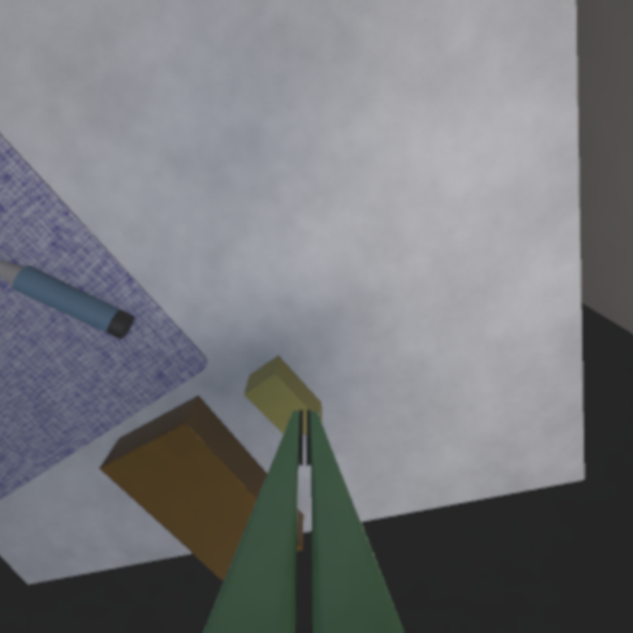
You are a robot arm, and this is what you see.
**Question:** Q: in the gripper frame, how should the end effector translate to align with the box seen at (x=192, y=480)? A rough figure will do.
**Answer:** Left: 85 mm, down: 142 mm.

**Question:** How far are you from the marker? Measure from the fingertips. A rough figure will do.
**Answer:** 193 mm.

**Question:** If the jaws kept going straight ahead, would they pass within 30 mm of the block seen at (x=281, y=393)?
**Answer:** Nope.

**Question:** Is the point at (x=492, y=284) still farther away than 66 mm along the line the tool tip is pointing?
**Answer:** Yep.

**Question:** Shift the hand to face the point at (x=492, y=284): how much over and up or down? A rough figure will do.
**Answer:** Right: 124 mm, up: 3 mm.

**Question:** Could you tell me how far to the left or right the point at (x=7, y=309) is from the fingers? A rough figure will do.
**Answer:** Left: 209 mm.

